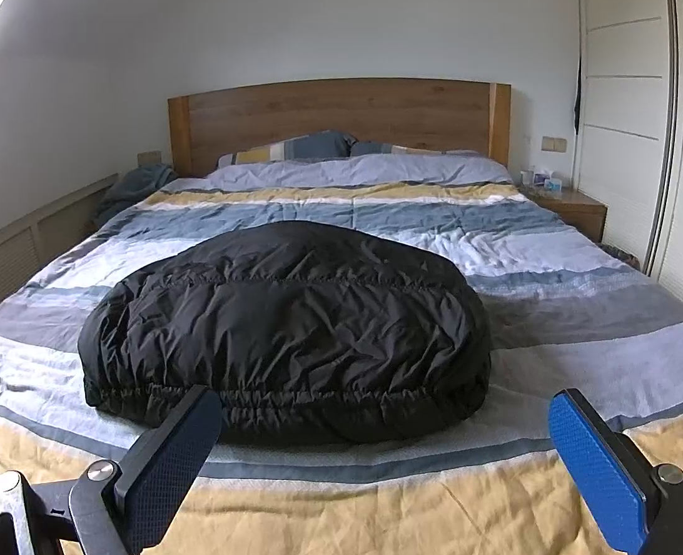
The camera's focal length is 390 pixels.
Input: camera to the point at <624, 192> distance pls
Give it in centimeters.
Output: The estimated depth of the point at <624, 192> from the camera is 153.6 cm.
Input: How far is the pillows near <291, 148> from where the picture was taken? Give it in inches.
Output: The camera is separated from the pillows near <291, 148> by 71.7 in.
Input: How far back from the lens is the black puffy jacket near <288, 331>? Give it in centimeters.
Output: From the lens, the black puffy jacket near <288, 331> is about 41.9 cm away.
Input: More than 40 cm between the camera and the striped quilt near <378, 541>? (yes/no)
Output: No.
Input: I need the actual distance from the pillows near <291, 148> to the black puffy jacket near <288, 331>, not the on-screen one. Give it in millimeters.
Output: distance from the pillows near <291, 148> to the black puffy jacket near <288, 331> is roughly 1574 mm
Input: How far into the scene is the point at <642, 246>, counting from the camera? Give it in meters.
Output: From where the picture was taken, the point at <642, 246> is about 1.423 m away.
